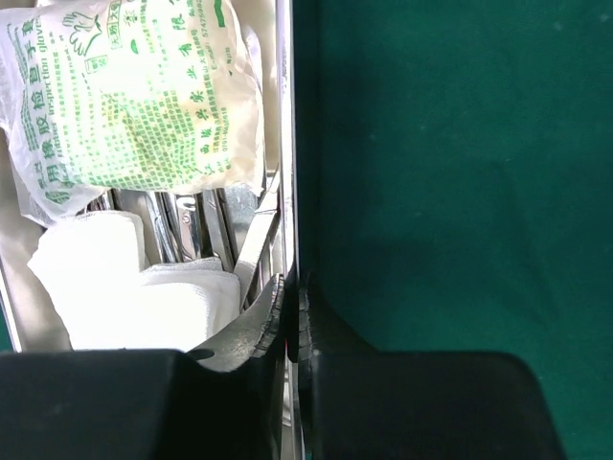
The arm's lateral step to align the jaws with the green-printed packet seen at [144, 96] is 5.1 cm to the left.
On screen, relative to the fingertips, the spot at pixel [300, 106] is higher.
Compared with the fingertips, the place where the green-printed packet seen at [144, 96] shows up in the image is higher.
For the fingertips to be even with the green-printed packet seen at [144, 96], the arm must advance 3.9 cm.
